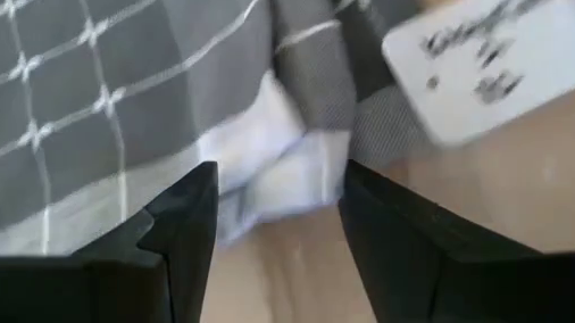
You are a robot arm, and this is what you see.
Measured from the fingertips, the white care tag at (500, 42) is 76 millimetres away.
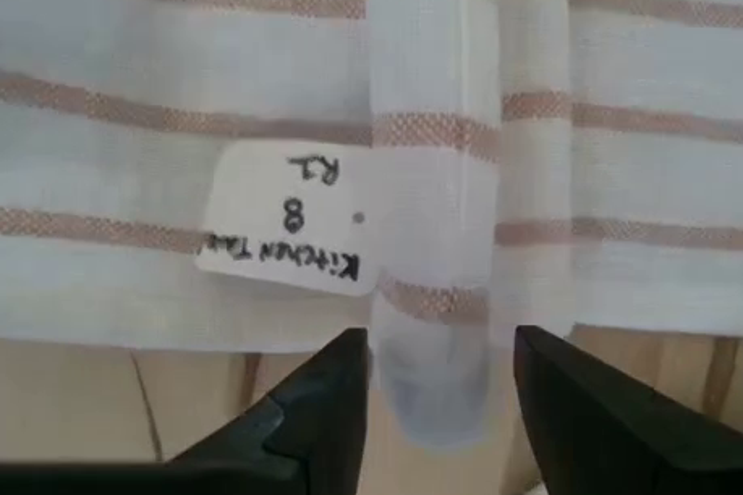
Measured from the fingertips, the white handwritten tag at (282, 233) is 52 millimetres away.
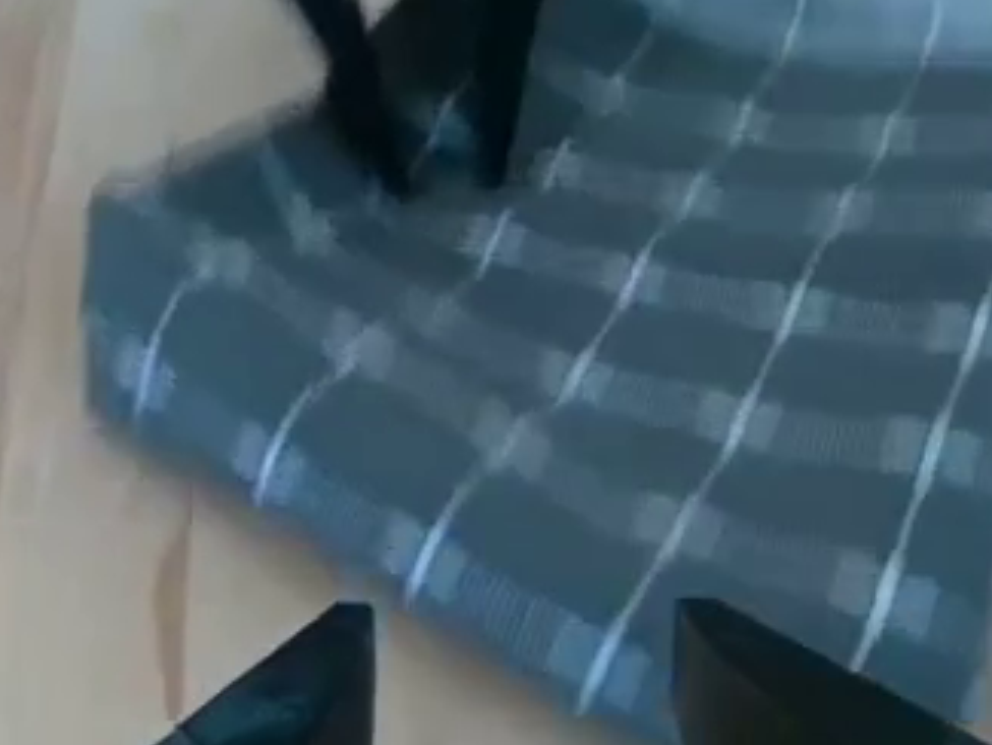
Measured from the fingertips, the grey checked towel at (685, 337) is 126 millimetres away.
